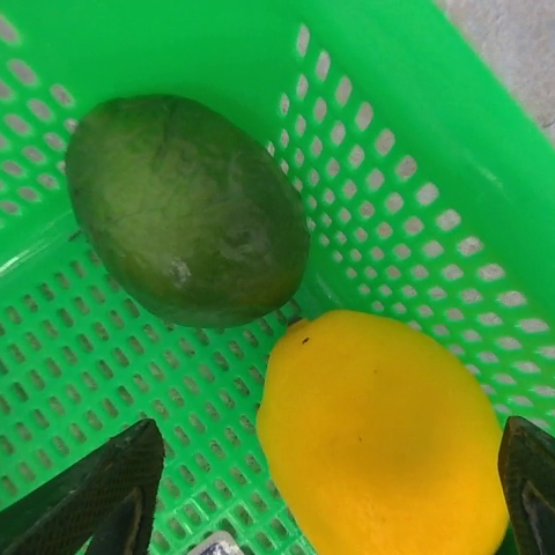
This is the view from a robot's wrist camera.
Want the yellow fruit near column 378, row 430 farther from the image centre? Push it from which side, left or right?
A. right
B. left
B
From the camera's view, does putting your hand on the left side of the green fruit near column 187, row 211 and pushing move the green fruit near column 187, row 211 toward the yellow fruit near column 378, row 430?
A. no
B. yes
B
